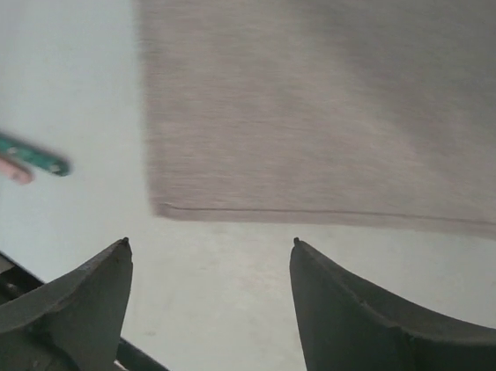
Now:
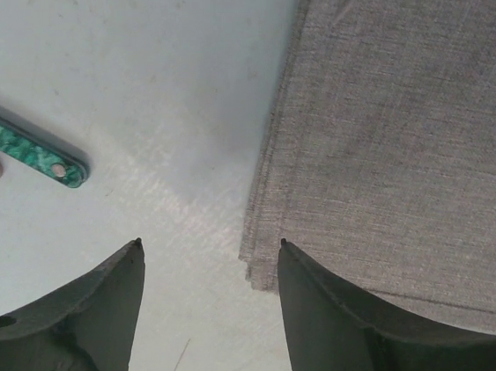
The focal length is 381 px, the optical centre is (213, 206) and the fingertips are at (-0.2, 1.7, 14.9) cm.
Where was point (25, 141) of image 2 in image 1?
[37, 155]
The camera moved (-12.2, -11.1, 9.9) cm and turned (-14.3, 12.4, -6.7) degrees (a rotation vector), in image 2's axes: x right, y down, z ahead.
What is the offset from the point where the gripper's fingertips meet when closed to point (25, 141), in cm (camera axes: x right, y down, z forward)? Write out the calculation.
Match in image 1: (37, 155)
Lens distortion: small
Without the rotation = (37, 155) rotated by (14.3, -12.4, 6.7) degrees = (-82, 6)
Parallax in y = 6 - 141 = -135 px
Pixels from centre = 6 - 206 = -200 px
Depth = (focal length * move down - pixels from centre * move ahead) / parallax = (381 * (-11.1) - (-200) * 9.9) / (-135) = (-4229.1 - (-1980)) / (-135) = -2249.1 / (-135) = 16.7 cm
Right of the camera = (x - centre x) * depth / focal length = (25 - 213) * 16.7 / 381 = -8.2 cm
Down from the camera = (y - centre y) * depth / focal length = (141 - 206) * 16.7 / 381 = -2.8 cm
Offset = (right, down, depth) - fingertips = (-8.2, -2.8, 16.7) - (-0.2, 1.7, 14.9) = (-8.0, -4.5, 1.8) cm
Between the fingers? no
